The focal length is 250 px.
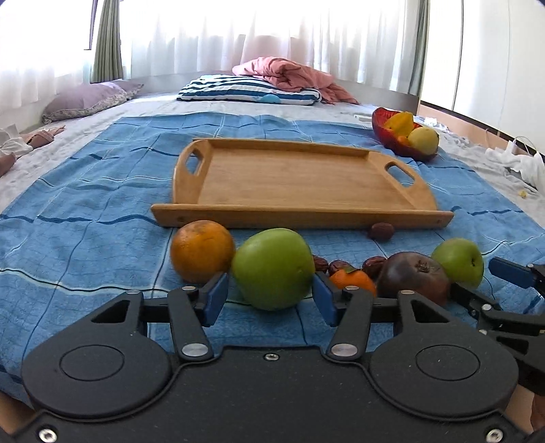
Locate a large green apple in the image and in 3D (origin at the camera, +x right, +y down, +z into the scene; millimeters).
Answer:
(273, 268), at (1, 32, 149)

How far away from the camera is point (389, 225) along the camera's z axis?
264 millimetres

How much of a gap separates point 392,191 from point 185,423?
401 millimetres

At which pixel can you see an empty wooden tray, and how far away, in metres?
(300, 181), 0.365 metres

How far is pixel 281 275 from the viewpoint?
14.9 cm

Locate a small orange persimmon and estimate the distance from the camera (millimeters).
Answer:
[351, 278], 169 millimeters

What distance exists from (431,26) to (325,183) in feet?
6.202

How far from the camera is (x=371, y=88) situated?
5.407ft

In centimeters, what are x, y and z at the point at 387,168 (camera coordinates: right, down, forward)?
(21.5, -8.5, 43.2)

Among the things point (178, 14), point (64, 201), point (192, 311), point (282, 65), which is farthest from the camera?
point (178, 14)

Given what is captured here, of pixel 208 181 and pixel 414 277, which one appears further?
pixel 208 181

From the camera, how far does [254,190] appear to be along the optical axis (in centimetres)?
32.9

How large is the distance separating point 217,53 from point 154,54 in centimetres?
44.9

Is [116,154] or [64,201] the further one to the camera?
[116,154]

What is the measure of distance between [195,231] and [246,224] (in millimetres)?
81

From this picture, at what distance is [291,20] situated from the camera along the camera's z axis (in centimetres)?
136.1

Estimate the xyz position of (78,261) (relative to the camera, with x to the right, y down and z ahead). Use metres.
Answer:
(-0.186, 0.045, 0.190)

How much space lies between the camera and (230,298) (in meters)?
0.182

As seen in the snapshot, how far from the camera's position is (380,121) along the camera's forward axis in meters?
0.638

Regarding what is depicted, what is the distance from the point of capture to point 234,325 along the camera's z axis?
0.160 metres
